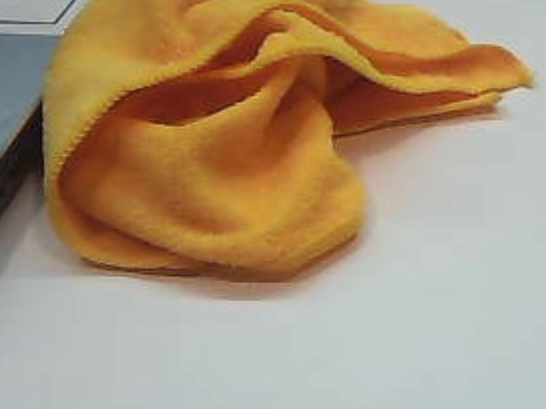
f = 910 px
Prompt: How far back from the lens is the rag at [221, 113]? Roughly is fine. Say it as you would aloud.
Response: Thirty centimetres.

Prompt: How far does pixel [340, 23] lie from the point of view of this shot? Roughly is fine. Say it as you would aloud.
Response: Thirty-five centimetres.

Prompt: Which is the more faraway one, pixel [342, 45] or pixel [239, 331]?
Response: Pixel [342, 45].

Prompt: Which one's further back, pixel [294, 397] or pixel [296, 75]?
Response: Pixel [296, 75].

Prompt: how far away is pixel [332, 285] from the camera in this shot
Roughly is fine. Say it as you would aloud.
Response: Twenty-eight centimetres.

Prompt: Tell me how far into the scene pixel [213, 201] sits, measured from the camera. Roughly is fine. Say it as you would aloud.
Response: Twenty-nine centimetres.

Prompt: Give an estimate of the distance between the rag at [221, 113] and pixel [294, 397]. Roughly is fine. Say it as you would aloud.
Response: Ten centimetres.

